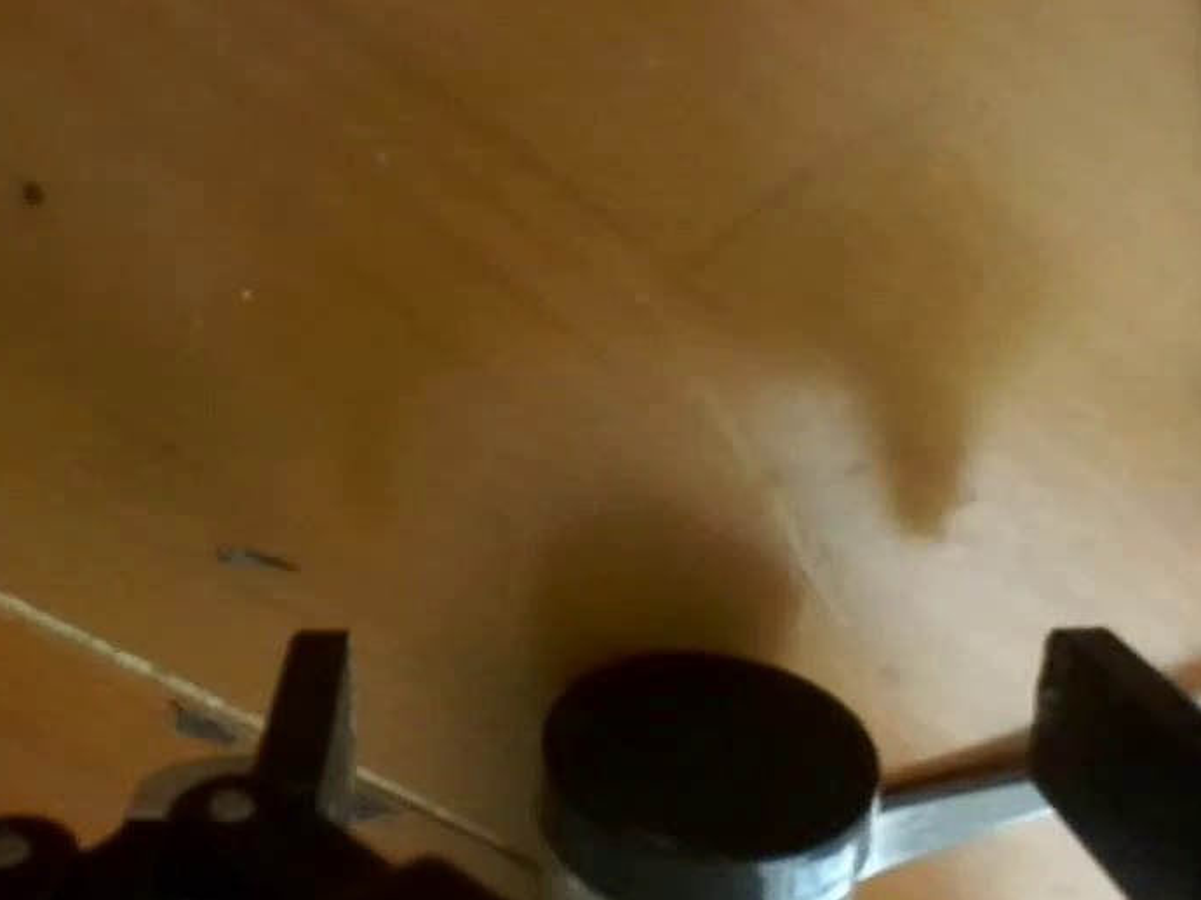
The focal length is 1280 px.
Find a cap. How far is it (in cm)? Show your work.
Location: (711, 789)
Endpoints: (546, 772), (872, 809)
Apparent size = √((872 - 546)² + (809 - 772)²) = 328 px
Physical size ≈ 4.2 cm
Distance from the camera = focal length · physical size / apparent size = 1280 · 4.2 / 328 = 16.4 cm
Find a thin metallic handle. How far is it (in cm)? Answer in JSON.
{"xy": [952, 824], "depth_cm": 19.9}
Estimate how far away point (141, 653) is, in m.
0.189
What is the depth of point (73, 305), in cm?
16.2
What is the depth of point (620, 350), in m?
0.163
